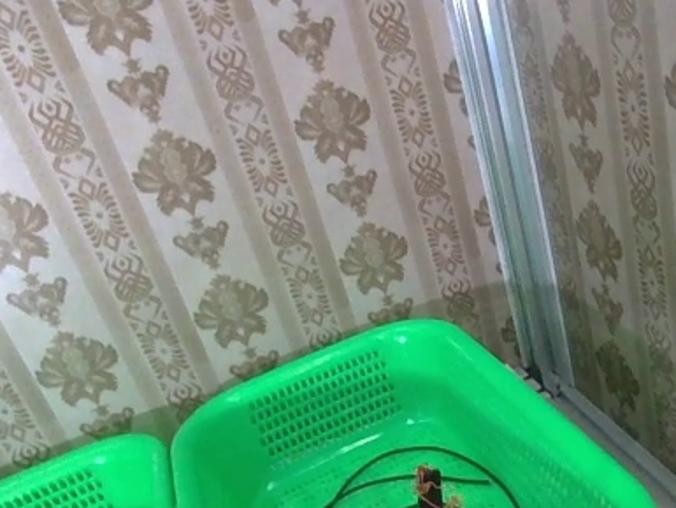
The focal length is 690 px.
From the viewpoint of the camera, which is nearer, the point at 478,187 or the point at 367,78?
the point at 367,78

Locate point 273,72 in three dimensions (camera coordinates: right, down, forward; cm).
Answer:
(-5.2, -15.0, 59.2)

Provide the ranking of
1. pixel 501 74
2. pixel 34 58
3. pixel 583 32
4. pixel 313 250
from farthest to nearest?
pixel 313 250, pixel 501 74, pixel 34 58, pixel 583 32

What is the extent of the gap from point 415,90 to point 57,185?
31.0 cm

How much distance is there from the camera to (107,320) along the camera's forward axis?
62.3 centimetres

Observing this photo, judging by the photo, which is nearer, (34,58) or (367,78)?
(34,58)

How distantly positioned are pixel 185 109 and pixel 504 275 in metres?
0.34

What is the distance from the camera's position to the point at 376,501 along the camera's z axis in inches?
22.43

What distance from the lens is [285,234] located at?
2.082ft

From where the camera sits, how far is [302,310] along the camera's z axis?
0.66 metres

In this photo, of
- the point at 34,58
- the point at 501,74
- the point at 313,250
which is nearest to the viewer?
the point at 34,58

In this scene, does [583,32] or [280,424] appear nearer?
[583,32]

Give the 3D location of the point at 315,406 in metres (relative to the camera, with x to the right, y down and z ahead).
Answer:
(-0.020, 0.143, 0.641)

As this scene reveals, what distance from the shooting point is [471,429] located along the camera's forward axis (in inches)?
23.06

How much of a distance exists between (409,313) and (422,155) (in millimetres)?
158

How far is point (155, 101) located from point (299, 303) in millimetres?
216

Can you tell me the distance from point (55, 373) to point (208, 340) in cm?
13.1

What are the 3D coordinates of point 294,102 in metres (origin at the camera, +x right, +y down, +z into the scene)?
(-0.036, -0.128, 0.602)

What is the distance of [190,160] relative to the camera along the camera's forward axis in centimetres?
59.9

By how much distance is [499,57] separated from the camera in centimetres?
59.5

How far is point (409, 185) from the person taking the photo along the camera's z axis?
0.65m

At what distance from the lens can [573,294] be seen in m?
0.64

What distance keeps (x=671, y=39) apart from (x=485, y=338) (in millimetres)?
394
